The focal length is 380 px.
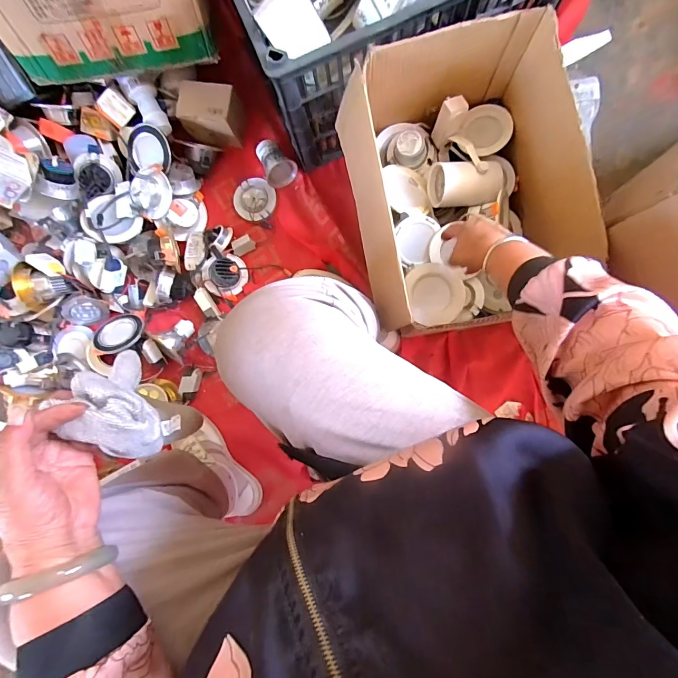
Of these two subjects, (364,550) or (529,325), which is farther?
(529,325)

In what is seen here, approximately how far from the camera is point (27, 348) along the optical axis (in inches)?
30.82

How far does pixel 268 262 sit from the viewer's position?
788mm

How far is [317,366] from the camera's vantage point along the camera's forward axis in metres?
0.307

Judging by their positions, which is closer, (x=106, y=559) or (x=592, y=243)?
(x=106, y=559)

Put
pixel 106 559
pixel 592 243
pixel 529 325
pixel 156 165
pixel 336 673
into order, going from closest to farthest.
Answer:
1. pixel 336 673
2. pixel 106 559
3. pixel 529 325
4. pixel 592 243
5. pixel 156 165

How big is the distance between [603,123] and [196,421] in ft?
3.066

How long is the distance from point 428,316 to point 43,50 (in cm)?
74.5

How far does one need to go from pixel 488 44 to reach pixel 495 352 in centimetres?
48.5

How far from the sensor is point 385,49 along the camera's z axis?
52.5 centimetres

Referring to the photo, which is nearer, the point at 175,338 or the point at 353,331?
the point at 353,331

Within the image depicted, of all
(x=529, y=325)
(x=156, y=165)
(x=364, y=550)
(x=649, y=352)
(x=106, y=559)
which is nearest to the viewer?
(x=364, y=550)

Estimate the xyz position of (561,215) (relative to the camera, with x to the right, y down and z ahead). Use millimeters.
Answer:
(326, -181, 563)

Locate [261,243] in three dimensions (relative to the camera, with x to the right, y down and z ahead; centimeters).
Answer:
(-16.0, -19.9, 79.5)

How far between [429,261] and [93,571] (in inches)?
23.43

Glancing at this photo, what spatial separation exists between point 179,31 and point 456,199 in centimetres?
52.8

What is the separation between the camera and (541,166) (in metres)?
0.594

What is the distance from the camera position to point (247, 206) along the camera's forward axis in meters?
0.785

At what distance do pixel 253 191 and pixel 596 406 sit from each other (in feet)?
2.327

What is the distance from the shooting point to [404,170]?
0.685 metres

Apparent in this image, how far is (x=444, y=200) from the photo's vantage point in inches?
25.12

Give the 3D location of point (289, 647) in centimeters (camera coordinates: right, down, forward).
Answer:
(-2.5, 15.4, 19.1)

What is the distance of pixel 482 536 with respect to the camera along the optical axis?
189 millimetres
